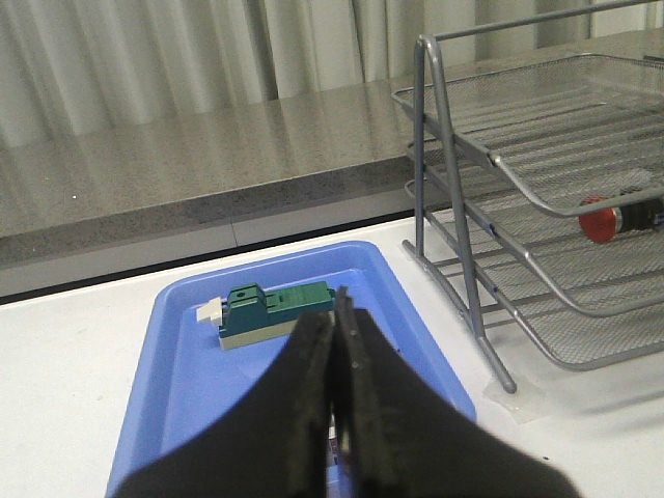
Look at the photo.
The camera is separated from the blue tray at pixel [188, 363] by fifty-one centimetres.
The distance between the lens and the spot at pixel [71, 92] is one hundred twenty-one centimetres.
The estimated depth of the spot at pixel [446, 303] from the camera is fifty-four centimetres.
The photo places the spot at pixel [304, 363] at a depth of nine centimetres.
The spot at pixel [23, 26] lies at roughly one hundred fifteen centimetres from the camera.
